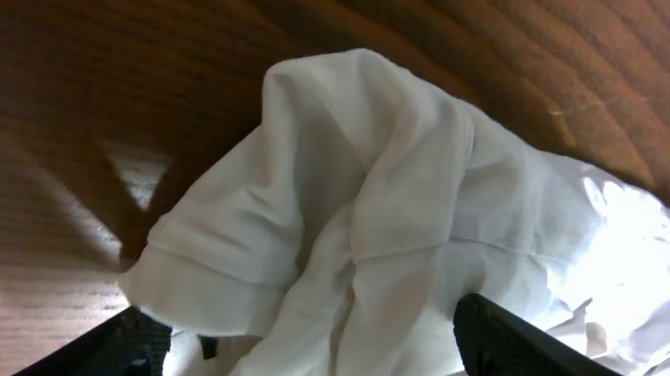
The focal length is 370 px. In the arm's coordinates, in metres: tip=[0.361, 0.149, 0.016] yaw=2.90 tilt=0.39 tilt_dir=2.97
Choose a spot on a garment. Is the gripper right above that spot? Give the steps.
Garment: at (380, 208)
Going straight down, the gripper lands at: (310, 313)
Error right in the image ≈ 0.015 m
Error up in the image ≈ 0.031 m
Image right, in the arm's axes = (cos(yaw), sin(yaw)) = (cos(2.90), sin(2.90)) = (-0.971, 0.239)
Image up, in the arm's axes = (-sin(yaw), cos(yaw)) = (-0.239, -0.971)
Move = error right · image right + error up · image up = 0.015 · (-0.971, 0.239) + 0.031 · (-0.239, -0.971) = (-0.022, -0.027) m
New position = tip + move = (0.361, 0.149) + (-0.022, -0.027) = (0.339, 0.122) m
Length of the move = √((-0.022)² + (-0.027)²) = 0.035 m
Lined up (within 0.02 m)? 0.035 ≥ 0.02, so no
